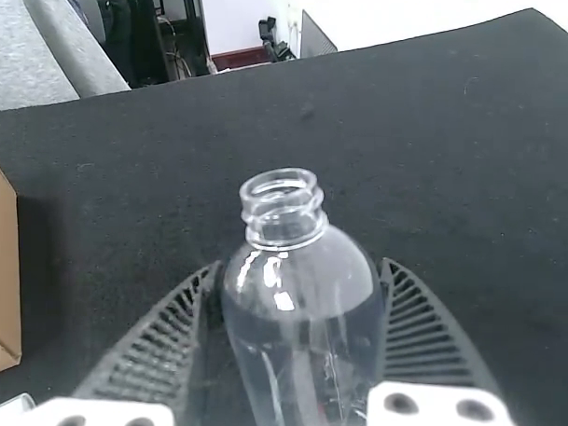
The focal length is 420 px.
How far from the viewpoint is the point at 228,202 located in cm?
31.1

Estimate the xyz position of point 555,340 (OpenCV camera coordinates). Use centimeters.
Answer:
(14.9, 7.0, 23.5)

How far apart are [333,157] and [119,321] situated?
0.194 m

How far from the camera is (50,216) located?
31.2 cm

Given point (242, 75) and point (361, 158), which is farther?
point (242, 75)

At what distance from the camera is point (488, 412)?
7.3 centimetres

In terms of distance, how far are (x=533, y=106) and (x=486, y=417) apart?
36.1 centimetres

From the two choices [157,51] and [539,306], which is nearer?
[539,306]

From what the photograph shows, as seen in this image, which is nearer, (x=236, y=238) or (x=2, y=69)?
(x=236, y=238)

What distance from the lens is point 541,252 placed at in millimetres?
271

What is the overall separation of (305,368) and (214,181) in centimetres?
23.3

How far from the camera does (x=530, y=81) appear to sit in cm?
38.4

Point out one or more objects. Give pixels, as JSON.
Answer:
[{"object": "clear bottle", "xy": [295, 315]}]

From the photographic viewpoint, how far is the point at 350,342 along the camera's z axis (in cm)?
10.9

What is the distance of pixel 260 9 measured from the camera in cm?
149.9

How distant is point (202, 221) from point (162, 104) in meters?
0.152

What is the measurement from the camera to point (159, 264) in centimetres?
28.0

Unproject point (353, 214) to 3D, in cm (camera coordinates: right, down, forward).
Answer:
(4.9, 0.1, 29.8)
